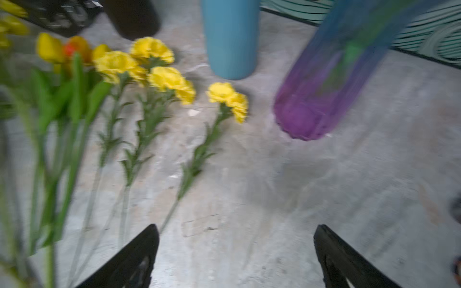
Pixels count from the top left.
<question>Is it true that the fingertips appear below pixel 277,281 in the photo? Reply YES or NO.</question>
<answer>NO.</answer>
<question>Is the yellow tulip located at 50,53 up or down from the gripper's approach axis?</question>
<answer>Up.</answer>
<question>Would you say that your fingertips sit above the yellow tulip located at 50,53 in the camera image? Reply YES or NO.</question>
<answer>NO.</answer>
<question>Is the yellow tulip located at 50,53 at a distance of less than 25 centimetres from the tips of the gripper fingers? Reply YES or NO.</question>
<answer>NO.</answer>
